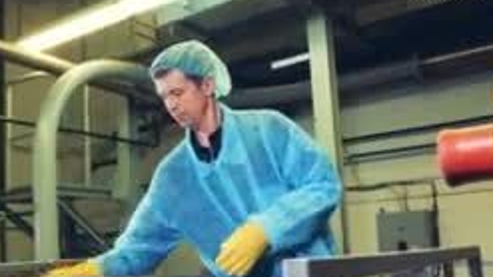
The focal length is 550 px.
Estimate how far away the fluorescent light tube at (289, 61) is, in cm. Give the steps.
Edges: (269, 67), (310, 55)
Physical size ~ 34.0 cm
Apparent size = sqrt((310 - 269)**2 + (67 - 55)**2) = 43 px
Distance from the camera = focal length * physical size / apparent size = 550 * 34.0 / 43 = 434.9 cm
